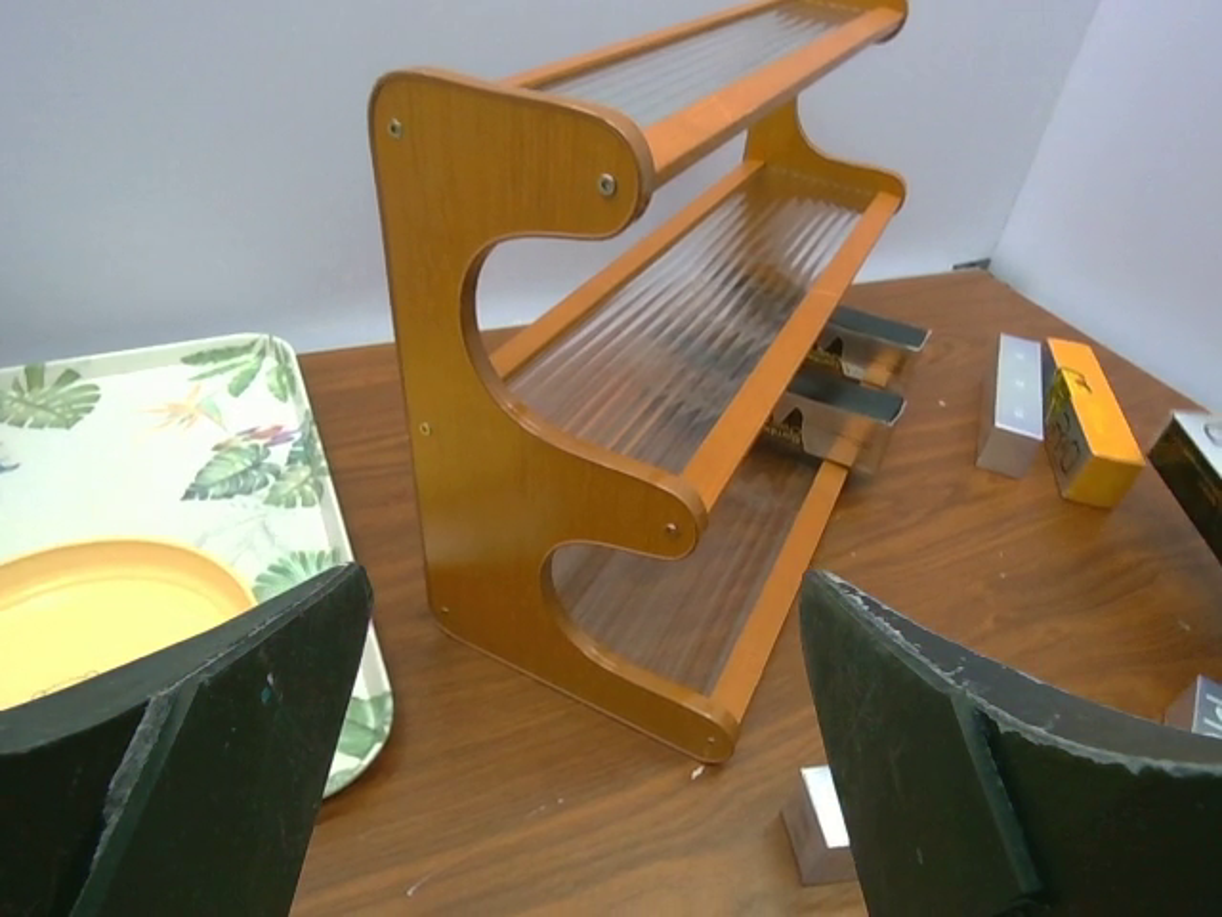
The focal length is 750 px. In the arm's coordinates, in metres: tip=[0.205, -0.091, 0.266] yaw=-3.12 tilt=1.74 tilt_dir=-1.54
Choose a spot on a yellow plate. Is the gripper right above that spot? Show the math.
Yellow plate: at (96, 606)
Where the gripper would land: below the picture
Gap right in the picture ≈ -0.274 m
Gap up in the picture ≈ 0.182 m
Picture right, in the arm's axes = (cos(yaw), sin(yaw)) = (cos(-3.12), sin(-3.12)) = (-1.000, -0.022)
Picture up, in the arm's axes = (-sin(yaw), cos(yaw)) = (0.022, -1.000)
Move = gap right × picture right + gap up × picture up = -0.274 × (-1.000, -0.022) + 0.182 × (0.022, -1.000) = (0.278, -0.176) m
Goal = tip + move = (0.205, -0.091) + (0.278, -0.176) = (0.483, -0.267) m
Length of the move = √(0.278² + (-0.176)²) = 0.329 m
Lined up (within 0.02 m)? 0.329 ≥ 0.02, so no
